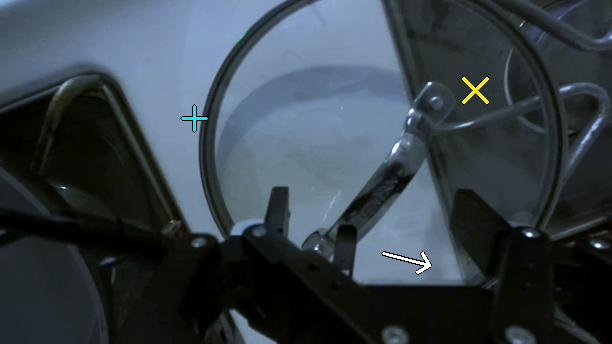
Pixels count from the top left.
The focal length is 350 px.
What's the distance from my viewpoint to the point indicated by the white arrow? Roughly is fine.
263 mm or so.
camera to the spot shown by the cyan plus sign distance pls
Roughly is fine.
229 mm.
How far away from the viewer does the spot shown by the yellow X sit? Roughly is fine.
Depth: 237 mm.
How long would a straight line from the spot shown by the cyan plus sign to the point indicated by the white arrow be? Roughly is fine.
I'd say 198 mm.
